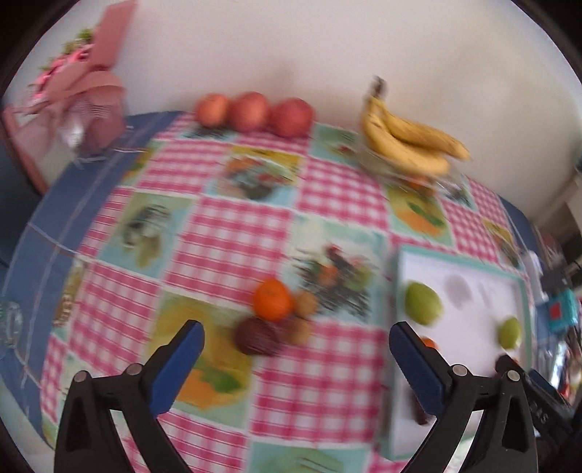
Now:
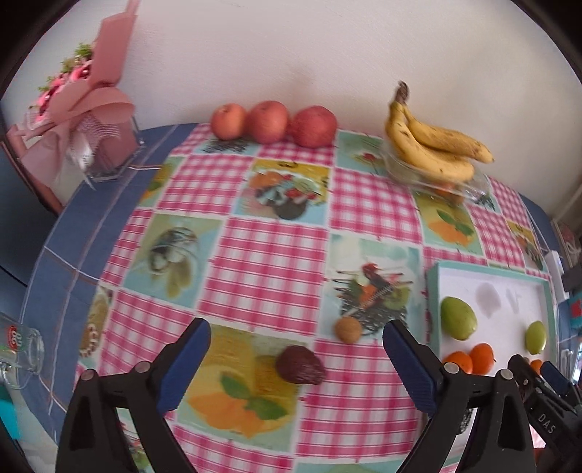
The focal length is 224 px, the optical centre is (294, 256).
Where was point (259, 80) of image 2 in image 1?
[245, 73]
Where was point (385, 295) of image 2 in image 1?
[346, 277]
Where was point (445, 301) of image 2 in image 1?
[410, 287]
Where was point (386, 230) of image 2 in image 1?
[352, 215]
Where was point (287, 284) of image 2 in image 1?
[250, 260]
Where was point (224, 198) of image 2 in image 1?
[200, 179]
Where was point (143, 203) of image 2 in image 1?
[124, 182]
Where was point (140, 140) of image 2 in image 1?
[128, 124]
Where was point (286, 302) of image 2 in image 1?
[247, 277]
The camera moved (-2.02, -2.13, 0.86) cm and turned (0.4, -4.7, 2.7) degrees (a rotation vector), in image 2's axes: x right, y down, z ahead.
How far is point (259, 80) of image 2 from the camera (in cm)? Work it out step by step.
Match in image 1: (245, 73)
Lens distortion: too large to triangulate
Depth ≈ 31.6 cm
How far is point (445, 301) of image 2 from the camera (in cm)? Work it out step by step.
Match in image 1: (410, 287)
Lens distortion: too large to triangulate
Depth ≈ 19.2 cm
